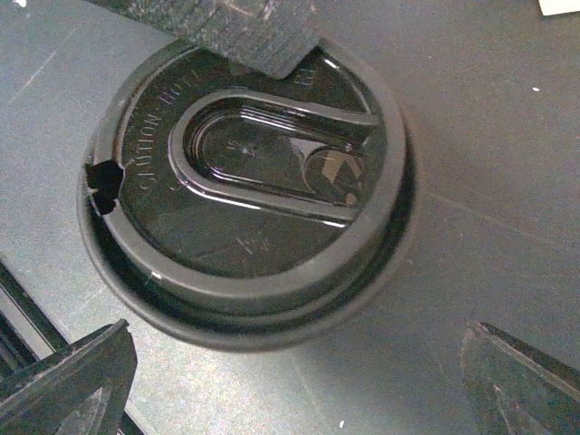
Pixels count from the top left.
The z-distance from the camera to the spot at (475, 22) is 8.0 in.
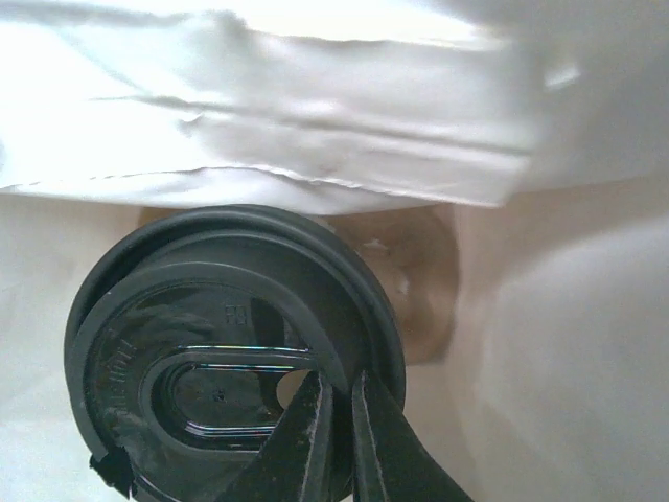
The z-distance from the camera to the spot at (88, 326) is 3.8 in.
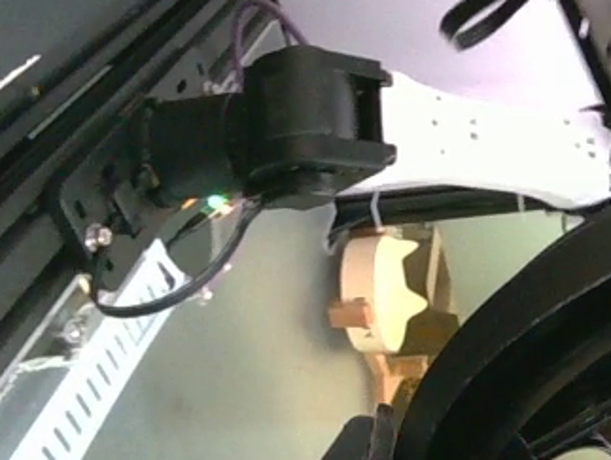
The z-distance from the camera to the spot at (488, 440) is 3.1 in.
